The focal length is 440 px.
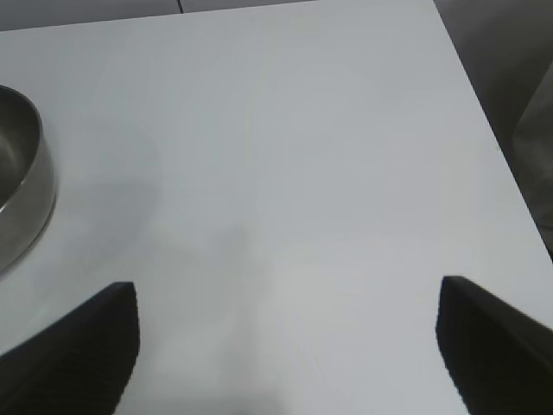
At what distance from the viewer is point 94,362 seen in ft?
0.32

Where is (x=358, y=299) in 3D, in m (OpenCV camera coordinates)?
(0.060, 0.077, 0.337)

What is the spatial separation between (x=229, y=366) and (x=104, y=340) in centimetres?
22.5

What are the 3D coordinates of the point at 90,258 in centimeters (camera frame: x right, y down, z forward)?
(-15.5, 5.0, 36.5)

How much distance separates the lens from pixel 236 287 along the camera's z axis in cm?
34.6

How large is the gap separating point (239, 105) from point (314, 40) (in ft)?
0.49

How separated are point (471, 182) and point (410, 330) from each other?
0.16 meters

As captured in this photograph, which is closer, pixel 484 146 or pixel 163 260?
pixel 163 260

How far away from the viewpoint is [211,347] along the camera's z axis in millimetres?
316

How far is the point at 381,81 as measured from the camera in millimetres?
498

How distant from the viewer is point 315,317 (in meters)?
0.33

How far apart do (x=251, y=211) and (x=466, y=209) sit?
0.19 m

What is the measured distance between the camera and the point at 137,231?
381mm

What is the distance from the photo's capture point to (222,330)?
1.063 feet

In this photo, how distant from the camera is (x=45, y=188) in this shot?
1.212 ft

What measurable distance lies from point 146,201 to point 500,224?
1.009ft

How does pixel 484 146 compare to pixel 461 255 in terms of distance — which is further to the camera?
pixel 484 146

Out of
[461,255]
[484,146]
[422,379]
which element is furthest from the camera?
[484,146]

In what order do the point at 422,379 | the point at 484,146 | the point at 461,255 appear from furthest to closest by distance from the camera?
the point at 484,146
the point at 461,255
the point at 422,379

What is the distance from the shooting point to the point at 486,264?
1.156 feet

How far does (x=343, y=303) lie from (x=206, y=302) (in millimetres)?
104

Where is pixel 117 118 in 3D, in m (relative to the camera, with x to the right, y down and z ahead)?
(-0.170, -0.083, 0.471)

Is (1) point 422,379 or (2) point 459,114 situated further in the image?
(2) point 459,114
